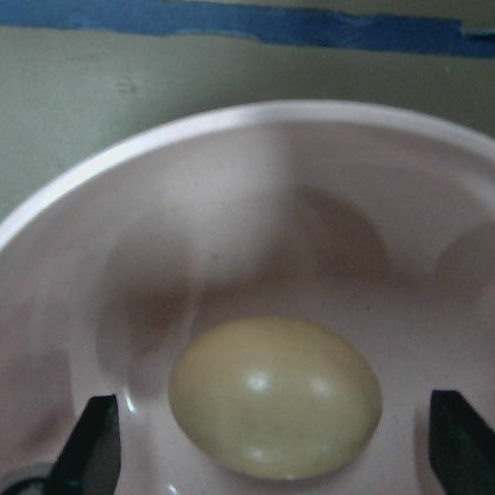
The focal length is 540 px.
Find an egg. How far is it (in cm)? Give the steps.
Position in the image: (276, 396)
Endpoints: (169, 398), (381, 398)
Size in pixels = 381 − 169 = 212 px
True size ≈ 5.5 cm
Depth = focal length × true size / size in pixels = 540 × 5.5 / 212 = 14.0 cm
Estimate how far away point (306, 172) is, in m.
0.142
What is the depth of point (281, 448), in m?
0.133
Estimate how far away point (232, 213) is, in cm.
15.2
